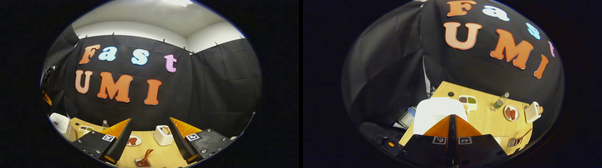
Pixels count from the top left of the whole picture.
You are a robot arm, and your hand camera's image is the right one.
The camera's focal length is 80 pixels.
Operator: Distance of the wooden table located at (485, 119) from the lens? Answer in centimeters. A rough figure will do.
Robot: Looks like 45 cm.
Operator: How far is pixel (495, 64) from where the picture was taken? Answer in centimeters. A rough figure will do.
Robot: That's 52 cm.
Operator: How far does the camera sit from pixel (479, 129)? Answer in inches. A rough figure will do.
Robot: Roughly 14 in.
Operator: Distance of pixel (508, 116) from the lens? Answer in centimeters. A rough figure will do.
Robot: I'd estimate 43 cm.
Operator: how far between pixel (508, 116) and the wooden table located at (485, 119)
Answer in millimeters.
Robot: Around 233 mm, point to point.
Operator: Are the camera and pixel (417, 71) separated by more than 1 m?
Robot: no
